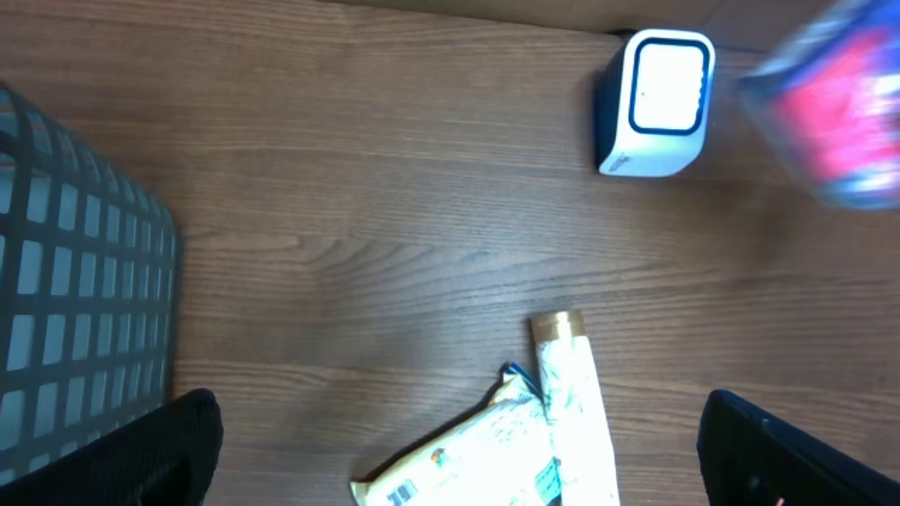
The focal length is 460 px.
<question>How far laterally do the gripper fingers have to travel to be aligned with the white Pantene bottle in inches?</question>
<answer>right: 4.1</answer>
<question>How much more forward travel do the fingers need to be level with the white Pantene bottle in inches? Just the number.</question>
<answer>9.6</answer>
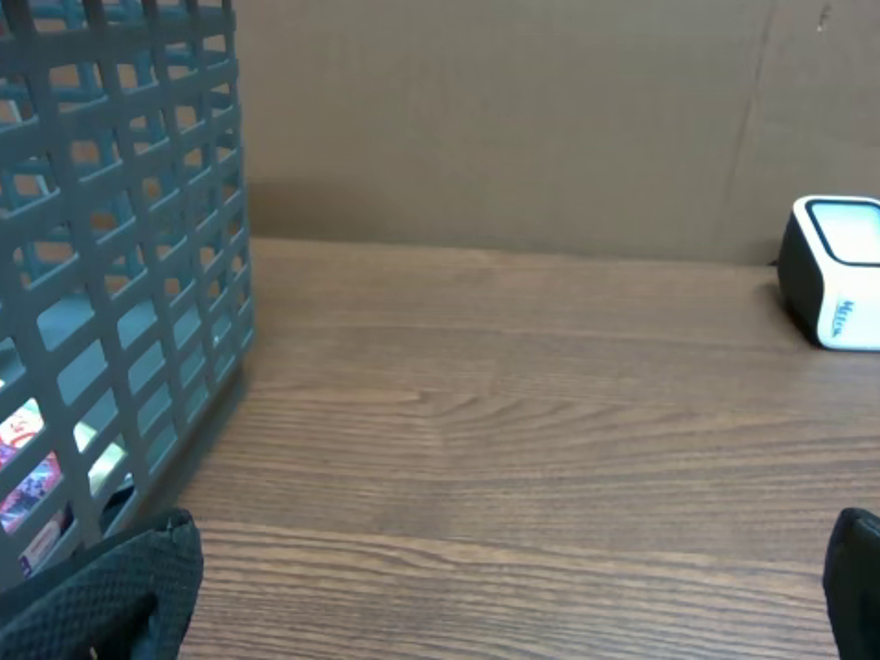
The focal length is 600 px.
<question>How far laterally do the gripper fingers have to travel to be aligned with the basket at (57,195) in inches?</question>
<answer>left: 5.3</answer>
<question>How much more forward travel do the fingers need to be level with the basket in inches? Just the number.</question>
<answer>4.2</answer>
